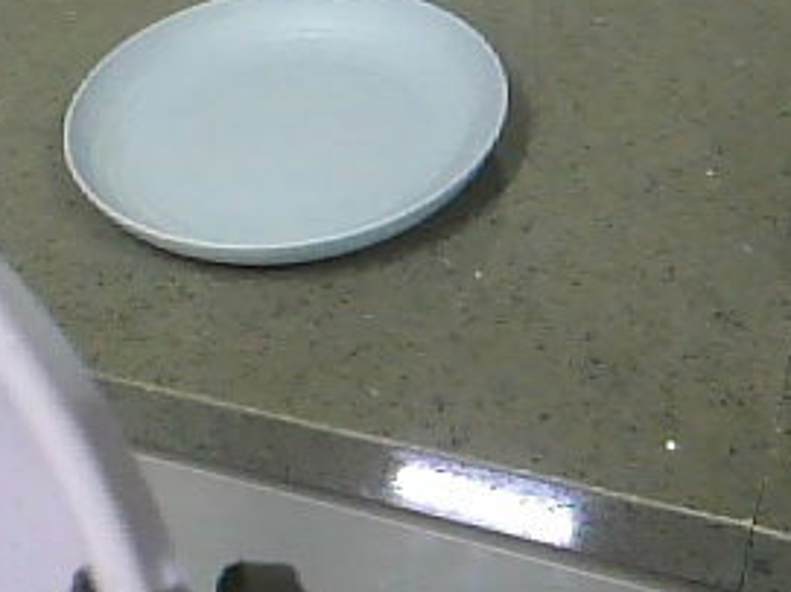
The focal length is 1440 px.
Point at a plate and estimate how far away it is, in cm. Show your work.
Pixel: (281, 123)
Opposite edges: (65, 125), (500, 125)
Span in pixels = 500 - 65 = 435 px
True span ≈ 22.0 cm
Depth = focal length × true span / span in pixels = 1440 × 22.0 / 435 = 72.8 cm
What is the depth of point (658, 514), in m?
0.555
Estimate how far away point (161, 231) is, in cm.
67.5
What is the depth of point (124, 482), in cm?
10.2
